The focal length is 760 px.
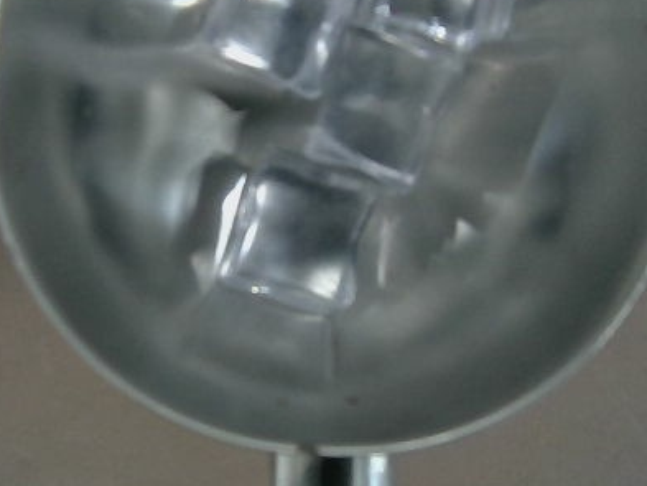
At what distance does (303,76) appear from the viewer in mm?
130

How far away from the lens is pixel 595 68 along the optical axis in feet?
0.409

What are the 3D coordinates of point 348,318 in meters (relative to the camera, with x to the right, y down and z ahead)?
(0.004, 0.012, 0.119)

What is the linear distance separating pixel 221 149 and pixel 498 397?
2.29 inches

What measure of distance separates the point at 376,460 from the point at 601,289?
4.2cm

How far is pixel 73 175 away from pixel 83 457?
19.8 centimetres

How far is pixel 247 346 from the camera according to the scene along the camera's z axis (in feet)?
0.380

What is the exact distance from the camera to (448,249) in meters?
0.123

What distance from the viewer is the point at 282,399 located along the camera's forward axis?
113 millimetres

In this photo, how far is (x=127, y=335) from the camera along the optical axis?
114 millimetres

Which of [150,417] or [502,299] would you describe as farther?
[150,417]

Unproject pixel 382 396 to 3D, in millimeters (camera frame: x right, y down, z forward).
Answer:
(9, 23, 114)

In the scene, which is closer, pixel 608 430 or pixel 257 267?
pixel 257 267

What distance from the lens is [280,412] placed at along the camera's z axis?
11.2 centimetres

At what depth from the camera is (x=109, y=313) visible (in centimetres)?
11.4

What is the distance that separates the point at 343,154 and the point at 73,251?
0.046 meters

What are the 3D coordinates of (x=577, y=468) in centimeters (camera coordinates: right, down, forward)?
(9.7, 8.7, 30.4)

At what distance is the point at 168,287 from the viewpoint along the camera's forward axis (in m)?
0.117

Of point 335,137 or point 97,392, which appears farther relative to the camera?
point 97,392

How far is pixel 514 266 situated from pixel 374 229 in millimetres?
22

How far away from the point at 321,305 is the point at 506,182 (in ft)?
0.115
